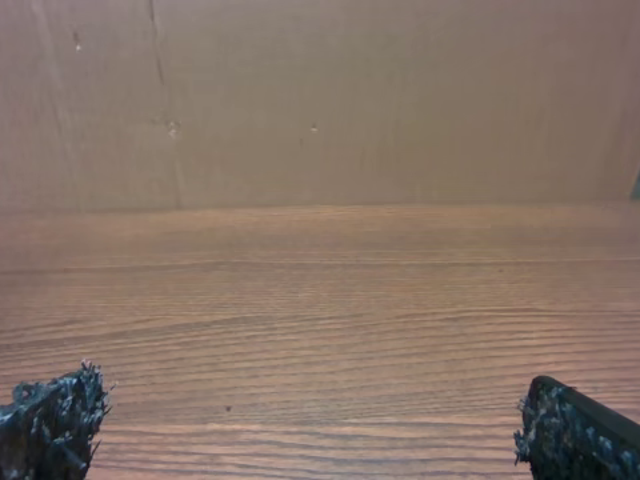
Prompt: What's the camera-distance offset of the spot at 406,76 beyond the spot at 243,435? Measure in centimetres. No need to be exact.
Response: Close to 26 centimeters.

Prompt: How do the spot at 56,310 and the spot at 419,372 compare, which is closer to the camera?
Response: The spot at 419,372, I think.

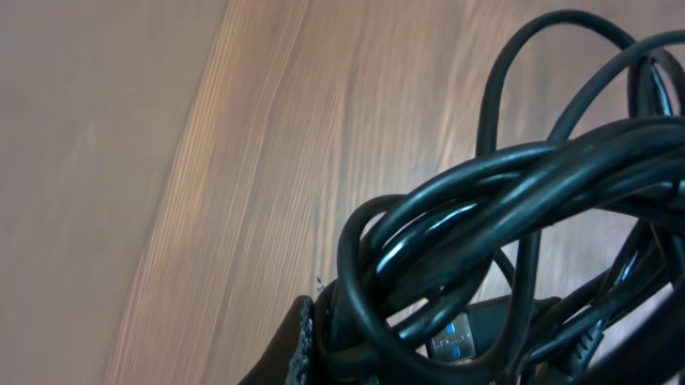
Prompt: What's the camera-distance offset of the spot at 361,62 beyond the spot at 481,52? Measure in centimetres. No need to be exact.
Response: Close to 6 centimeters.

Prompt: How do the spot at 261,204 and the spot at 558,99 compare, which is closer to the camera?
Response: The spot at 558,99, I think.

